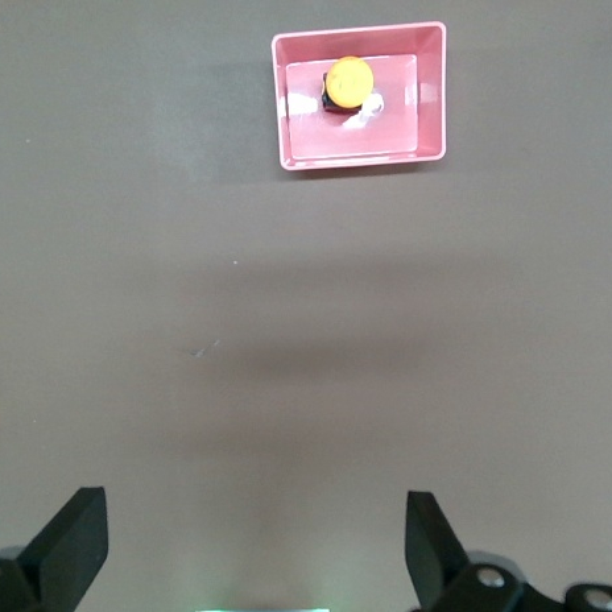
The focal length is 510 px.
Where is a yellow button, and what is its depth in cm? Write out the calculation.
Pixel: (348, 85)
Edges: (348, 57), (348, 107)
Apparent size = 107 - 57 = 50 px
Actual size ≈ 3.9 cm
Distance = focal length · actual size / apparent size = 510 · 3.9 / 50 = 39.8 cm
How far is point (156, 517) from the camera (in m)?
0.624
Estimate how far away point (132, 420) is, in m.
0.589
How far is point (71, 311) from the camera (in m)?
0.554
